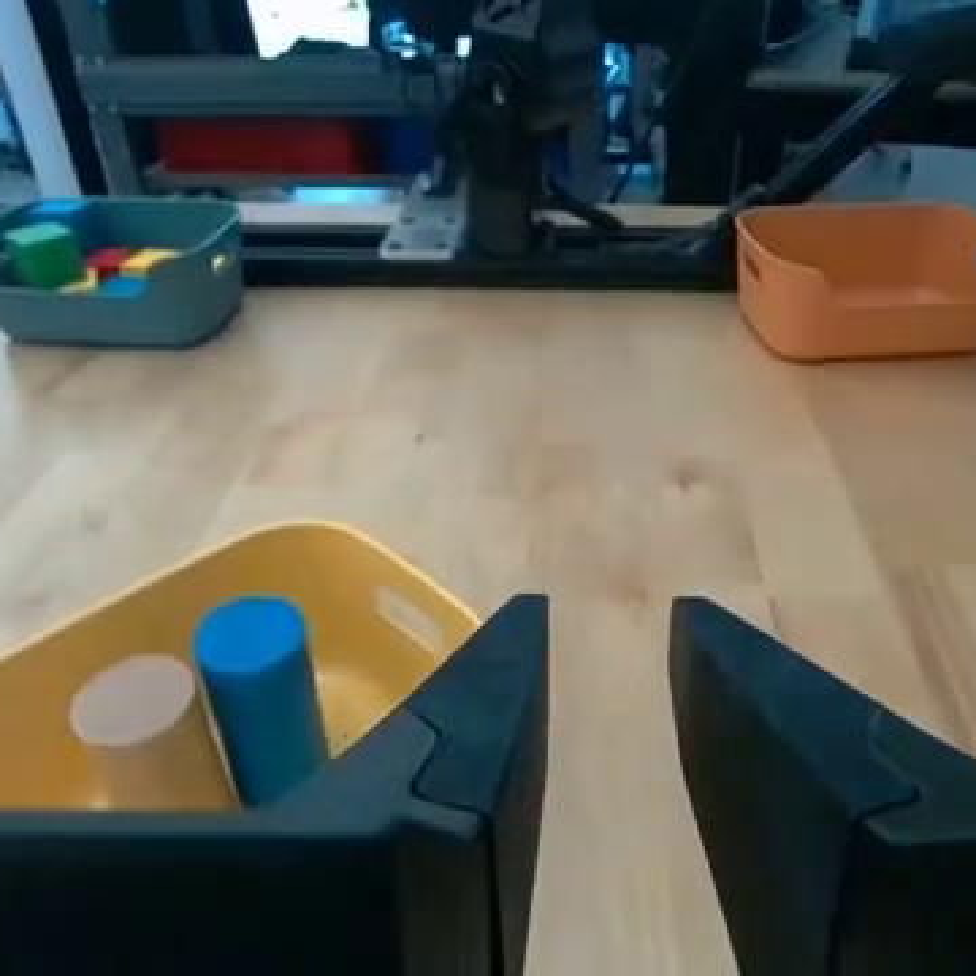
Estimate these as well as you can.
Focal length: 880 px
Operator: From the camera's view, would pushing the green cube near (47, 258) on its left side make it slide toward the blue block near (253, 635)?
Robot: Yes
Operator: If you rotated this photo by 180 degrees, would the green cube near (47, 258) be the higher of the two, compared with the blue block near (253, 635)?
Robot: No
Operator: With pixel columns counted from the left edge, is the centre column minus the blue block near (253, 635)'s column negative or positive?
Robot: Positive
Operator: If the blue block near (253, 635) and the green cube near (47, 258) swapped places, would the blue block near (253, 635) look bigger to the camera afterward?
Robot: No
